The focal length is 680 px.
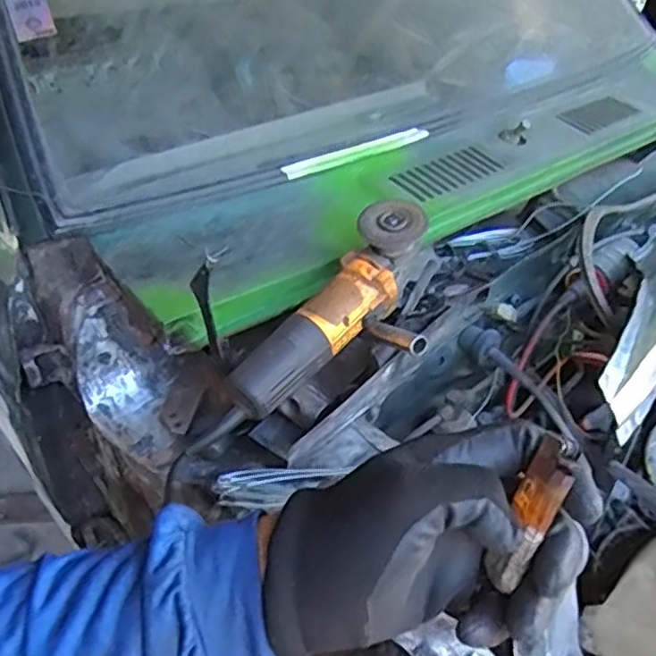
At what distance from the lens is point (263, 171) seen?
87.2 centimetres

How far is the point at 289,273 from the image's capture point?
2.529 ft

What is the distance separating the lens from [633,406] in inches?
25.65

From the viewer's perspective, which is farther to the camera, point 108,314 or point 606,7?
point 606,7

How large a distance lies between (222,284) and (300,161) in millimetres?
225

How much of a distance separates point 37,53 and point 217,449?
1.775ft

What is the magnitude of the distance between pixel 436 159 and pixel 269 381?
0.454 meters

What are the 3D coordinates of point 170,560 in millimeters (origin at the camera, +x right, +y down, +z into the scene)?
(-71, 105, 308)

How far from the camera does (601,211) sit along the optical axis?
916mm

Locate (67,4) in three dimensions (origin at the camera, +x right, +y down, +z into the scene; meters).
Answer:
(-0.328, -0.407, 0.862)

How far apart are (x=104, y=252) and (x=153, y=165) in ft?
0.629

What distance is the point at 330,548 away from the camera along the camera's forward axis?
11.65 inches

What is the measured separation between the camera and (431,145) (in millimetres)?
950

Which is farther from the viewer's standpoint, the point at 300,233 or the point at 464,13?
the point at 464,13

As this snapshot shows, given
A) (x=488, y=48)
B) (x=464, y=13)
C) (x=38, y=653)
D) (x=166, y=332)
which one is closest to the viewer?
(x=38, y=653)

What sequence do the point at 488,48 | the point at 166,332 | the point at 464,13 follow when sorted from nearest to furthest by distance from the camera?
the point at 166,332 < the point at 488,48 < the point at 464,13

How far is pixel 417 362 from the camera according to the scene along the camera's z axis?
78.8 cm

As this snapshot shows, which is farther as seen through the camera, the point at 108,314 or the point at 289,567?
the point at 108,314

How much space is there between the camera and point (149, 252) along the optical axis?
2.545 ft

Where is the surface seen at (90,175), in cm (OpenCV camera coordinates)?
(-31.3, -20.1, 90.3)

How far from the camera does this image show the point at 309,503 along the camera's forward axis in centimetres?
31.6

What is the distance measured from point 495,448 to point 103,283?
1.889ft

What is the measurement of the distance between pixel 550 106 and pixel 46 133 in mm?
747
